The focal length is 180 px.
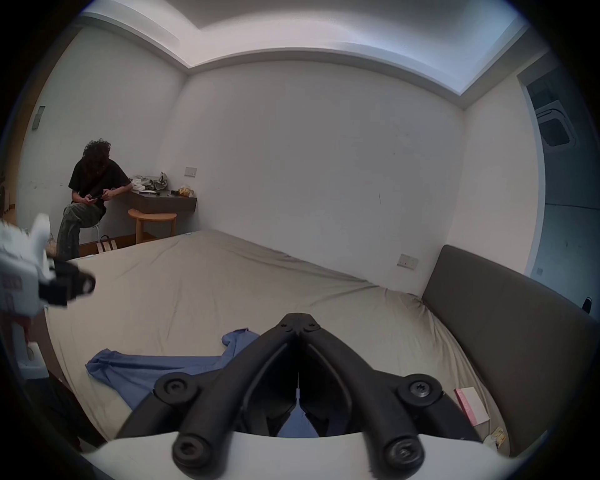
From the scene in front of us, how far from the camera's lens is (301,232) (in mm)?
1399

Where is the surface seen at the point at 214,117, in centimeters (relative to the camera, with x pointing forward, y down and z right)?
(139.1, -126.1, -87.6)

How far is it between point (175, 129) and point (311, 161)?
1762 mm

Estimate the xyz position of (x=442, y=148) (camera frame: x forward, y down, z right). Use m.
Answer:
(1.035, -0.769, 1.187)

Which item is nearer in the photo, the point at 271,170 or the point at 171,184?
the point at 271,170

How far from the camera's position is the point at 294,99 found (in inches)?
48.24

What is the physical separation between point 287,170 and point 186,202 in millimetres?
1009

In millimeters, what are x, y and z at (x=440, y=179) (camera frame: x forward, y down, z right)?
(1091, -490, 1132)

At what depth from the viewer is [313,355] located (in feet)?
0.246

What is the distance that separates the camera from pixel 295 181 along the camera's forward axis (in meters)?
1.344

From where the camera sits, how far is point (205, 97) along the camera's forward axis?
1375 mm

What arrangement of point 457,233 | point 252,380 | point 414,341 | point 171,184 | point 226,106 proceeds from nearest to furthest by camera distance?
1. point 252,380
2. point 414,341
3. point 457,233
4. point 226,106
5. point 171,184

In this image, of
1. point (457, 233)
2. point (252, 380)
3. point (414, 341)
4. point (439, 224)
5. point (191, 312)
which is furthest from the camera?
point (439, 224)

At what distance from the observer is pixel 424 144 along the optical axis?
107.1 cm

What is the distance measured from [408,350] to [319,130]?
1.551 m

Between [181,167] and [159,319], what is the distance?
5.746 feet

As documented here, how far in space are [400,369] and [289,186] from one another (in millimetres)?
1348

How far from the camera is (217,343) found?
450 millimetres

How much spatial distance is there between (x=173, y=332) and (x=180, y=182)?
174.9 cm

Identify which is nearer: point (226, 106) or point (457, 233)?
point (457, 233)

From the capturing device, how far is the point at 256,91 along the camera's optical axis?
1.269 metres

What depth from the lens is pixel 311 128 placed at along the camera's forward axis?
124.8 centimetres

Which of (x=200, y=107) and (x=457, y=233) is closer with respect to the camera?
(x=457, y=233)
